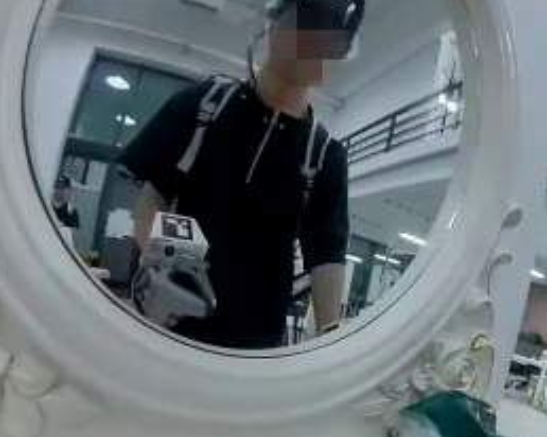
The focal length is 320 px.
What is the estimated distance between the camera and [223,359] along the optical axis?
0.246m

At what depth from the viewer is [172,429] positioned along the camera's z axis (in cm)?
21.8

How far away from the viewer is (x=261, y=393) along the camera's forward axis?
0.234 metres

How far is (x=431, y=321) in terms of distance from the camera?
11.44 inches

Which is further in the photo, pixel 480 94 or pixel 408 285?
pixel 480 94

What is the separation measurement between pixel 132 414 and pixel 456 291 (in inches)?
13.10

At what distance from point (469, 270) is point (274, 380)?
0.248 m

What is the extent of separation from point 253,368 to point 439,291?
209 millimetres

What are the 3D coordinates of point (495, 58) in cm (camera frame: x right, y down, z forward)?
(26.7, -23.3, 36.6)

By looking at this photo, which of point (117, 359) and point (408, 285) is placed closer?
point (117, 359)

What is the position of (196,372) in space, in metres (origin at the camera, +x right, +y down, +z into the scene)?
(-0.063, 0.111, 0.227)

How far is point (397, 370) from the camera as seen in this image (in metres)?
0.274

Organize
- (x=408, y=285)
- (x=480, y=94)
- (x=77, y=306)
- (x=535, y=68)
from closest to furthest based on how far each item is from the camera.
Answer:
(x=77, y=306) → (x=408, y=285) → (x=480, y=94) → (x=535, y=68)

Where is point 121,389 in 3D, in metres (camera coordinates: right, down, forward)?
(-0.114, 0.111, 0.206)

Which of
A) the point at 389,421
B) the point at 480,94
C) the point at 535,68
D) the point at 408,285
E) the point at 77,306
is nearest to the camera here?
the point at 77,306

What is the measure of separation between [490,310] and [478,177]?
17.4 centimetres

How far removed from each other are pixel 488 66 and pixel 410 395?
0.436m

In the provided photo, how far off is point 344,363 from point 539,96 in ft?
1.812

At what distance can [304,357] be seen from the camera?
0.870 ft

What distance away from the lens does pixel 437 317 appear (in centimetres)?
29.4

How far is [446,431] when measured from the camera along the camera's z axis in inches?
8.47

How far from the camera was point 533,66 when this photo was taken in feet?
1.432

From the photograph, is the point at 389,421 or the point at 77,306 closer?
the point at 77,306
